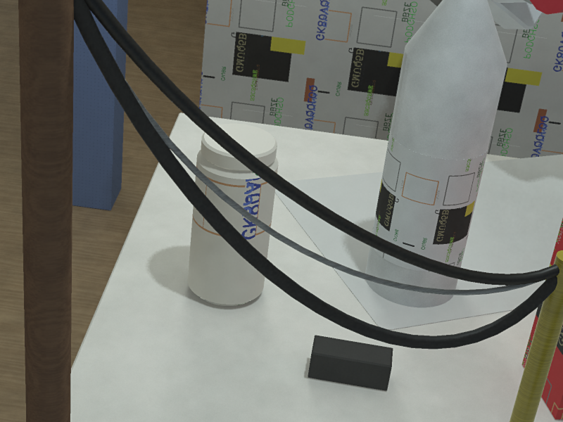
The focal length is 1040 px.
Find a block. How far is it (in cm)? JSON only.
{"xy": [350, 363], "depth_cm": 84.4}
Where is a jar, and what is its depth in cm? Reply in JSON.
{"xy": [207, 248], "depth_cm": 90.4}
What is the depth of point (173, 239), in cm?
102.4
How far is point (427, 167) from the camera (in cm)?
89.4
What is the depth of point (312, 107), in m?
1.563
